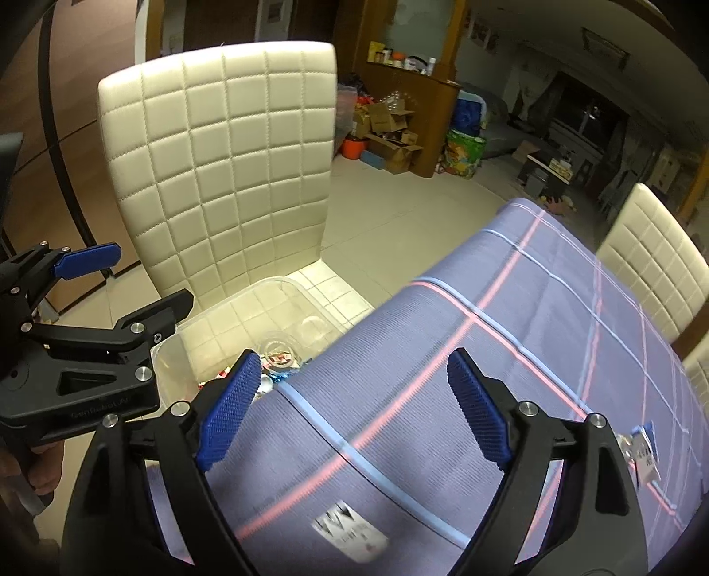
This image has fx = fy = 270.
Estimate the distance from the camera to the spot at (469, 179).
7.8 ft
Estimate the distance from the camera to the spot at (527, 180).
8.4 ft
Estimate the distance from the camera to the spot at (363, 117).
6.3 ft
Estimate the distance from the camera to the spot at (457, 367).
0.3 ft
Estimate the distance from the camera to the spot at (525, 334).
0.8 ft
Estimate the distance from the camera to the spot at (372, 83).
6.4 ft
